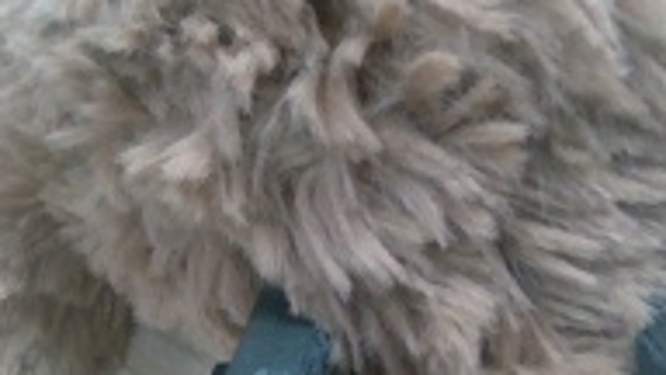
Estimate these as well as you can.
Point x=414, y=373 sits 79 millimetres from the camera.
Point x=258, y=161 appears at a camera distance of 79 millimetres.
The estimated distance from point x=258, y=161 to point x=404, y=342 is 24 millimetres.
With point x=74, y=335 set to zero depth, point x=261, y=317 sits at -41 millimetres.
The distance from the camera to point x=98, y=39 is 80 millimetres.
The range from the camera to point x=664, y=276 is 81 millimetres.
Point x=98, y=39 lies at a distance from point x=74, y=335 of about 62 millimetres.
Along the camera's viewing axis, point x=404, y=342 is 78 millimetres out.
